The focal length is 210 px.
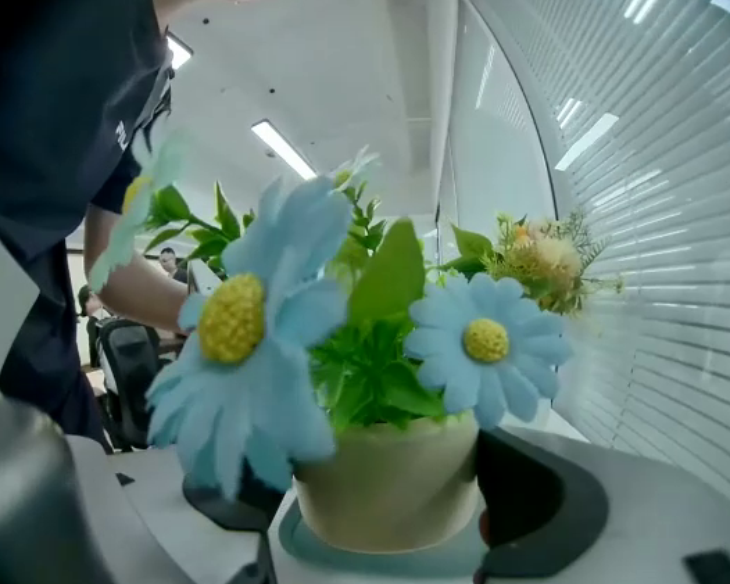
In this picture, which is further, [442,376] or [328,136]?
[328,136]

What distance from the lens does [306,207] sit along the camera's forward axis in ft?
0.269

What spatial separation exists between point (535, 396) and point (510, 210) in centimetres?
67.9

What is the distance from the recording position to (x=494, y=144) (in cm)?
58.7

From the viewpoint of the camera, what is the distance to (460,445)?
0.078 metres

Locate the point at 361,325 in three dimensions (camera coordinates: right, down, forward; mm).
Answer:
(-2, 15, 95)

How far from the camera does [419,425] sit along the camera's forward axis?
7.9 cm

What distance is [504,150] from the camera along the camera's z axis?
522 millimetres

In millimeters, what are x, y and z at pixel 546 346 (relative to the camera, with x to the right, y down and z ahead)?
(88, 24, 78)

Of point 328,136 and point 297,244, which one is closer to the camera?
point 297,244

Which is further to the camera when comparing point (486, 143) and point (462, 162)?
point (462, 162)

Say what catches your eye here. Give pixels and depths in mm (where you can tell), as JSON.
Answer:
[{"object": "pot", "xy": [383, 482], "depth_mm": 71}, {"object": "blue daisy", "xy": [246, 329]}]

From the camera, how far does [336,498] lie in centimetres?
7.3

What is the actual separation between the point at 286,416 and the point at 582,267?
276mm

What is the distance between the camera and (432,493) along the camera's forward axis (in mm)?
70

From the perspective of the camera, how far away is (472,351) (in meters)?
0.083

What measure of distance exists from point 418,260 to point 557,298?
18.4 cm
